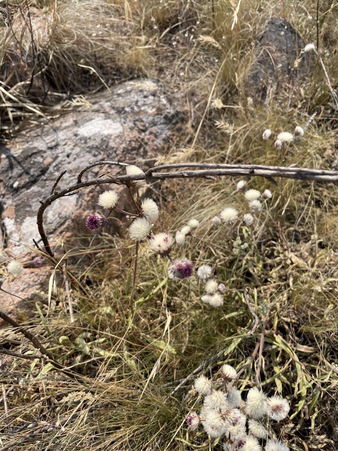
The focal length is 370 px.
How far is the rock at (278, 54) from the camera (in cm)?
64.6
